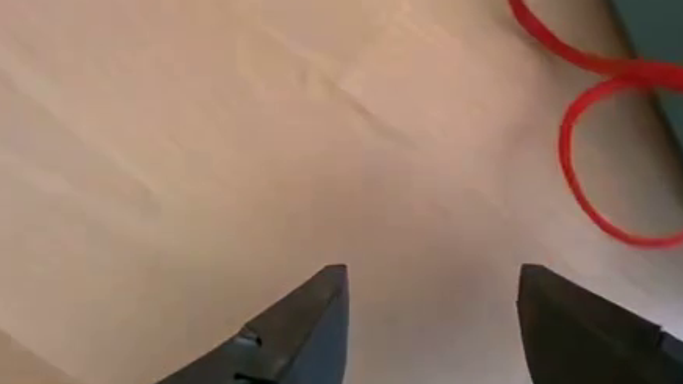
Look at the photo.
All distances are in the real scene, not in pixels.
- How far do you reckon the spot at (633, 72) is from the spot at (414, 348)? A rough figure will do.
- around 0.09m
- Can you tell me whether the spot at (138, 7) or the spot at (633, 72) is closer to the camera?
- the spot at (633, 72)
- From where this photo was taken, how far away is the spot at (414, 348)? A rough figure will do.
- around 0.13m
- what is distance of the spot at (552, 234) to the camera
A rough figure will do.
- around 0.13m
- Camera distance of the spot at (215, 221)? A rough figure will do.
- around 0.13m
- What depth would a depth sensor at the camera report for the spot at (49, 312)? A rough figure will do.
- around 0.13m
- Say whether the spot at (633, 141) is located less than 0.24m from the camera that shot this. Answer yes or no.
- yes
